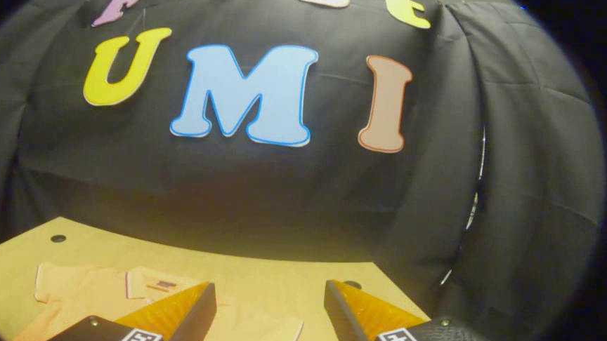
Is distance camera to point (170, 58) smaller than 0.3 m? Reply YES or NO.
NO

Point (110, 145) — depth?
0.442 m

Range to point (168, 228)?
0.507 m

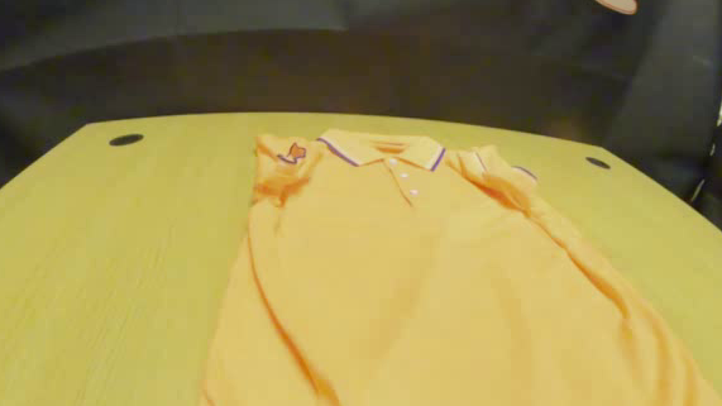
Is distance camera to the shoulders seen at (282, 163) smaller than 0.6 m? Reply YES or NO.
YES

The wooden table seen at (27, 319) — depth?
0.211 m

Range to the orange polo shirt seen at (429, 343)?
0.244 m

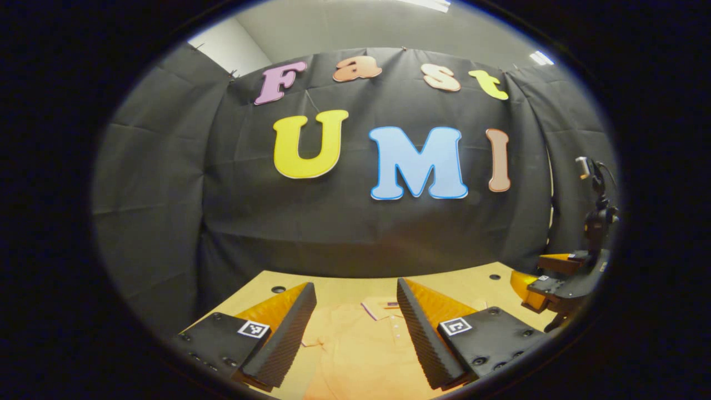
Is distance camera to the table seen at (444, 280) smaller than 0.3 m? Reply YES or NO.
NO

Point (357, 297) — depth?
0.553 m

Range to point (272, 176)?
0.725 m

